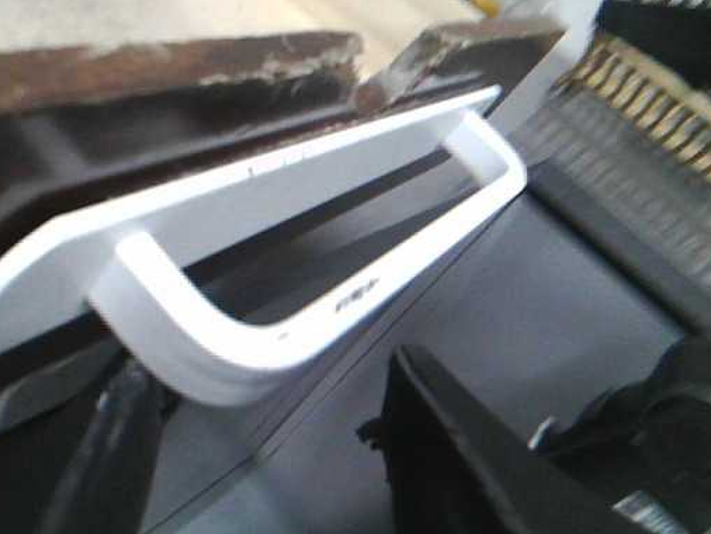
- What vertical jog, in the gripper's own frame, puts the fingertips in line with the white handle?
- up: 2.2 centimeters
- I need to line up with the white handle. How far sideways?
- left: 0.5 centimeters
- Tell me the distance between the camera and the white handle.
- 8.5 centimeters
